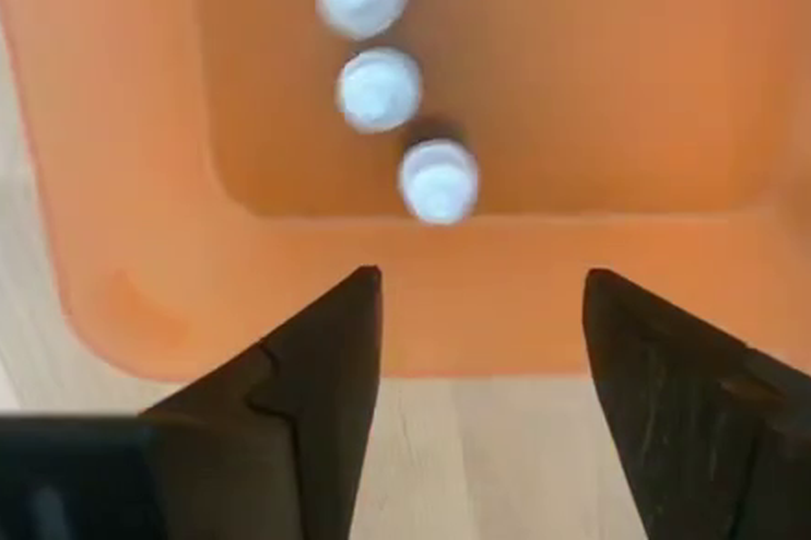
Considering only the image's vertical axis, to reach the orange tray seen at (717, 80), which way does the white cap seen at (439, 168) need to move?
Up
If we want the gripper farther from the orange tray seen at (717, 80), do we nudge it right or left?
Left
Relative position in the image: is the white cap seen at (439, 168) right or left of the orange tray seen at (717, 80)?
Left
